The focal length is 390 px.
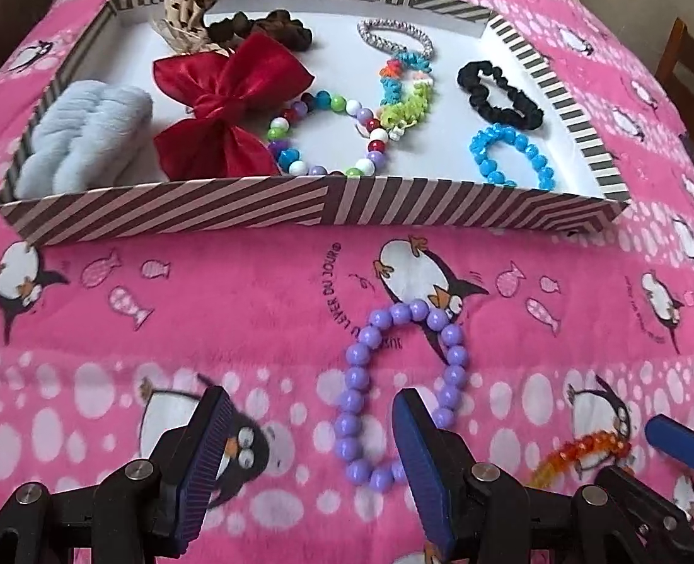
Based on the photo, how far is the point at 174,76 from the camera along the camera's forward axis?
0.16m

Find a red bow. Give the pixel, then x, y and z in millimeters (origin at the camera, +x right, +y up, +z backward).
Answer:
(225,102), at (-56, 87, -166)

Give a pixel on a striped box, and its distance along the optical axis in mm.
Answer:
(251,208), 151 mm

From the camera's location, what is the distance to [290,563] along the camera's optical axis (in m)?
0.11

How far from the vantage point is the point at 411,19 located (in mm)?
280

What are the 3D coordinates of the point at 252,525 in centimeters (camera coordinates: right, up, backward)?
(-3.2, -8.7, -11.6)

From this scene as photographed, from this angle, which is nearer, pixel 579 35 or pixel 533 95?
pixel 533 95

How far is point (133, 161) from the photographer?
0.17 metres

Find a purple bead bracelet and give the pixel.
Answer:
[357, 379]

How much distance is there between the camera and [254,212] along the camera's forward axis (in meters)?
0.15

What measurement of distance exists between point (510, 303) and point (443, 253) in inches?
1.61

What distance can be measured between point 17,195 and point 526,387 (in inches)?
9.49

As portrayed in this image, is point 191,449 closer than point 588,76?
Yes

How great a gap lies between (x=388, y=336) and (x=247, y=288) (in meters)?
0.06

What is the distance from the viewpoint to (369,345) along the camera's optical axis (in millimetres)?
149

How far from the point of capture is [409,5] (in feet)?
0.88

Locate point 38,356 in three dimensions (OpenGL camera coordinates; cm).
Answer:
(-12.9, -3.0, -12.3)

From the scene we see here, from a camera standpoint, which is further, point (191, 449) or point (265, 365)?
point (265, 365)

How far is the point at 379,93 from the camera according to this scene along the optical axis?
0.23m

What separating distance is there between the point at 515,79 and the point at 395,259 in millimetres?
217
